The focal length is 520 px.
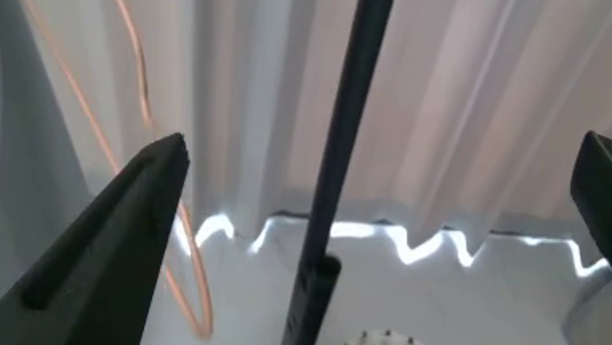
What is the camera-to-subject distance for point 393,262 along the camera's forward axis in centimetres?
140.9

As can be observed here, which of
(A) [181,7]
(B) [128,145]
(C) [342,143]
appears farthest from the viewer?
(B) [128,145]

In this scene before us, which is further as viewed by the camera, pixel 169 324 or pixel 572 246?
pixel 572 246

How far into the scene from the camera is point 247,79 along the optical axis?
110.0 centimetres

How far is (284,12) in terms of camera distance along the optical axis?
972 millimetres

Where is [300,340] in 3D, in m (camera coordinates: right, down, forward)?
(-0.005, 0.172, 0.535)

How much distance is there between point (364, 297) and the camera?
4.333 ft

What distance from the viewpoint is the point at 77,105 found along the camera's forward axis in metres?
1.198

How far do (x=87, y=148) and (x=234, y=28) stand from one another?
51.1 centimetres

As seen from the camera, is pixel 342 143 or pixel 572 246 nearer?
pixel 342 143

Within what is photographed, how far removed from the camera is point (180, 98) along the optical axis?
3.912ft

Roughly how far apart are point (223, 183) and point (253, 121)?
22.7 cm

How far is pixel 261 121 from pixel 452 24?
0.451m

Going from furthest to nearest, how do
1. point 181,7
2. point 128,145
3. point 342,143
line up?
point 128,145, point 181,7, point 342,143

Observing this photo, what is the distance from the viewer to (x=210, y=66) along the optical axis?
3.638ft

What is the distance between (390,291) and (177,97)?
0.714m

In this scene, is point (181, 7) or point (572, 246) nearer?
point (181, 7)

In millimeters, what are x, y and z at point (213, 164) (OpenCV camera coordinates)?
(-218, -18, 1260)

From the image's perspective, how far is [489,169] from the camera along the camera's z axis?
1296 mm

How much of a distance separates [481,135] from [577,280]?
1.975 feet

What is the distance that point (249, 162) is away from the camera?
4.018ft

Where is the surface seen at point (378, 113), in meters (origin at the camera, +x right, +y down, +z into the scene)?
(0.170, -0.137, 1.209)

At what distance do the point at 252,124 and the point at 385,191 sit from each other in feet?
1.430
